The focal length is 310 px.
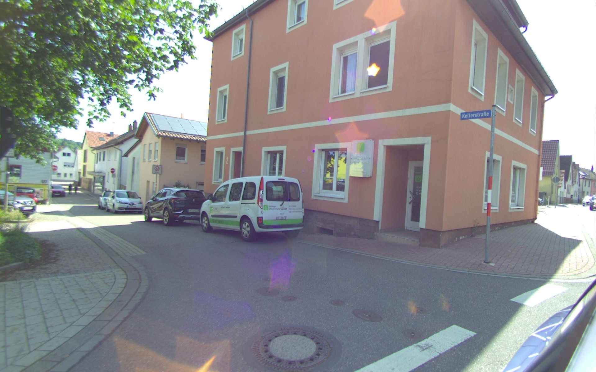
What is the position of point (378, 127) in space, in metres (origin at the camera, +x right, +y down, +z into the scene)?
(2.13, -1.33, 7.74)

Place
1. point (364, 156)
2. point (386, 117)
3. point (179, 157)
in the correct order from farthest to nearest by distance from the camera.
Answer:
point (179, 157)
point (364, 156)
point (386, 117)

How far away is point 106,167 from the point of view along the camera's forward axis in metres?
38.1

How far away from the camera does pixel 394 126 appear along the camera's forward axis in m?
7.41

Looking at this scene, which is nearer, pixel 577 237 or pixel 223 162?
pixel 577 237

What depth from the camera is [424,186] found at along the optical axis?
22.3 ft

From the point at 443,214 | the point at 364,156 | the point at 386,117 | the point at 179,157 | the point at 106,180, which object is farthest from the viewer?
the point at 106,180

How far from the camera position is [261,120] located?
38.2 ft

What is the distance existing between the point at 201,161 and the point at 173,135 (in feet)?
28.6

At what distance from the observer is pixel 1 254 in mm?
6356

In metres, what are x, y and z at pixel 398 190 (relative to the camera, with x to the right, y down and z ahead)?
(2.98, 0.23, 8.82)

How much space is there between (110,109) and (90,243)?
3823 millimetres

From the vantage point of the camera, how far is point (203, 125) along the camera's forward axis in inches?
609

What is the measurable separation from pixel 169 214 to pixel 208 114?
18.7 feet

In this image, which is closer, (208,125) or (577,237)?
(577,237)

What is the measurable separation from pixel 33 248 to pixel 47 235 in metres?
2.74

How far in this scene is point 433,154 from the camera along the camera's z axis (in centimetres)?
670

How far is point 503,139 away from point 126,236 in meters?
12.2

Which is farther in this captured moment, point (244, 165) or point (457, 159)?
point (244, 165)

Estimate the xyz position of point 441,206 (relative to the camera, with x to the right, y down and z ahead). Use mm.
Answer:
(3310, 527, 6900)

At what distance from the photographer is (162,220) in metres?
12.7

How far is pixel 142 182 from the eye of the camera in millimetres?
24357

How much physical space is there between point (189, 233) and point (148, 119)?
16838 millimetres
